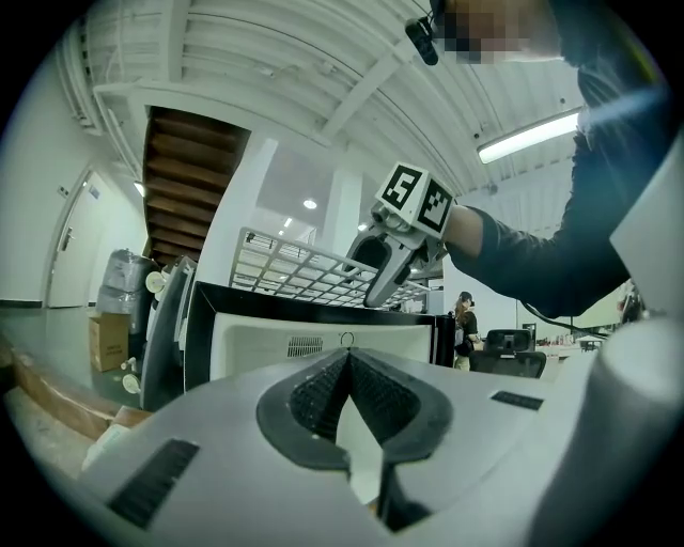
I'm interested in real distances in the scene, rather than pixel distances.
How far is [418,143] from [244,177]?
1741 millimetres

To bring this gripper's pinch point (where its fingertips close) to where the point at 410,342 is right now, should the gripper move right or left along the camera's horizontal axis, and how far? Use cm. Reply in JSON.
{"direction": "right", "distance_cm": 14.8}

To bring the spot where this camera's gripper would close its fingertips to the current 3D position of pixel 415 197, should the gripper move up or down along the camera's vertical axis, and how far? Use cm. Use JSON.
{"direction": "up", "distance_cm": 14.0}

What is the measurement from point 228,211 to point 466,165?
250.1cm

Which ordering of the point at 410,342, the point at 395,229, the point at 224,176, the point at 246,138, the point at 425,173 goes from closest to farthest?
the point at 425,173 → the point at 395,229 → the point at 410,342 → the point at 246,138 → the point at 224,176

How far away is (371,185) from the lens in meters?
1.802

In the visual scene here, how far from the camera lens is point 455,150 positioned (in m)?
1.312

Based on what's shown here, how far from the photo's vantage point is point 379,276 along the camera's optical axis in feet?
0.699

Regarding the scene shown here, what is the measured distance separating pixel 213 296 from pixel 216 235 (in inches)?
47.00

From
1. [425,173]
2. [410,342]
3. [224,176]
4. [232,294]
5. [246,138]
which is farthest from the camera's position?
[224,176]

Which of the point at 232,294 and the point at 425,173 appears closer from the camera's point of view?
the point at 232,294

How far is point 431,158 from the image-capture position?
1.516 metres

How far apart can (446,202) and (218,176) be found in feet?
7.668

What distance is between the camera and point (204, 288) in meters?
0.107

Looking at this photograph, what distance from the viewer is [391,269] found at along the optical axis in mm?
205

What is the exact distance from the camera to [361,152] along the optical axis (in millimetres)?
1596

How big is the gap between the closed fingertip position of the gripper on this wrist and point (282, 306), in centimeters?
7.9

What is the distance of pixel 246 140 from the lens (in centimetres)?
129.1

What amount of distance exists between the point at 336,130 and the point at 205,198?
1.744m

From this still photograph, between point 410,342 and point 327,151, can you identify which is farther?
point 327,151

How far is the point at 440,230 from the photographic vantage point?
19.4 cm

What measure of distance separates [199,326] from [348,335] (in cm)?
39.8

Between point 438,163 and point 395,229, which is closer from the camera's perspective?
point 395,229

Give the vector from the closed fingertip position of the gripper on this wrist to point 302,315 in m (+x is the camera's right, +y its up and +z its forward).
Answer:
(-0.050, 0.007, 0.049)

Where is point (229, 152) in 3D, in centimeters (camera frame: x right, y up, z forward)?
(-127.9, 131.7, 132.3)

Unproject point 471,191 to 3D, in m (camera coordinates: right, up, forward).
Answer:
(1.791, 1.112, 1.791)

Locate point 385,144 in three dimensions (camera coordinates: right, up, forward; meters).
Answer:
(0.445, 1.380, 1.476)
